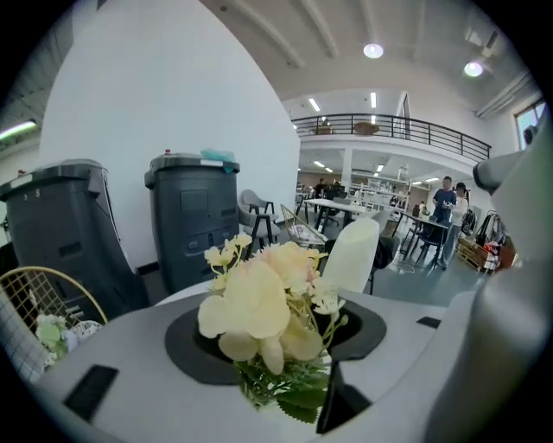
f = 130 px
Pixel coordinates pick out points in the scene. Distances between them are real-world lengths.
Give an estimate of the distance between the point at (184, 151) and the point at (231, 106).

84.3 cm

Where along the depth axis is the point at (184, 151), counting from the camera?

Roughly 103.4 cm from the viewpoint.

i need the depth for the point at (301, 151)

About 475.7 cm from the camera.

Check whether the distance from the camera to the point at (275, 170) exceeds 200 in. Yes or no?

no

